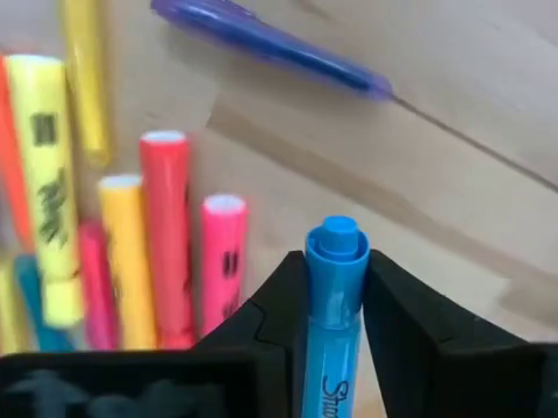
How far off is pixel (88, 266) from whoever took this picture, in cm? Reply in plain English.
The distance from the camera to pixel (88, 266) is 18.0 centimetres.
Please determine how far apart the blue marker near (335, 324) and pixel (519, 102) are. (in cm) Reply in plain English.
Straight-line distance, the blue marker near (335, 324) to pixel (519, 102): 11.3 centimetres.
If I'm looking through this camera, how far away is the blue marker near (335, 324), in cm? Reply in plain English.
The z-distance from the camera to the blue marker near (335, 324) is 9.6 centimetres.
nearer the camera? pixel (351, 337) or pixel (157, 300)
Reply in plain English.
Looking at pixel (351, 337) and pixel (157, 300), what sits nearer the lens is pixel (351, 337).
So how far away from us is pixel (181, 69) in this picture, in cm? Reply in plain English.
In this image, the depth of pixel (181, 69) is roughly 15.0 centimetres.
What distance separates pixel (519, 102) from the camera, in cm? Reply in plain English.
Pixel (519, 102) appears at a camera distance of 13.8 centimetres.
distance camera pixel (73, 314)
(in cm) Reply in plain English.
The z-distance from the camera to pixel (73, 314) is 18.8 centimetres.
Depth estimate for pixel (510, 353), please. (in cm) Reply in plain English.
The estimated depth of pixel (510, 353) from the camera is 4.2 centimetres.
